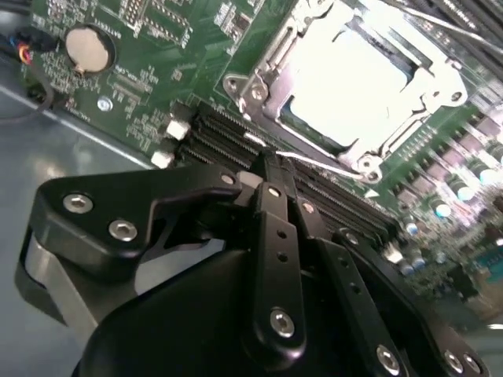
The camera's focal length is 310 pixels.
depth from camera for the cpu cover
Give it in m. -> 0.145 m from the camera.
From this photo, how wide is the coin battery? Give it in m. -> Just about 0.023 m.
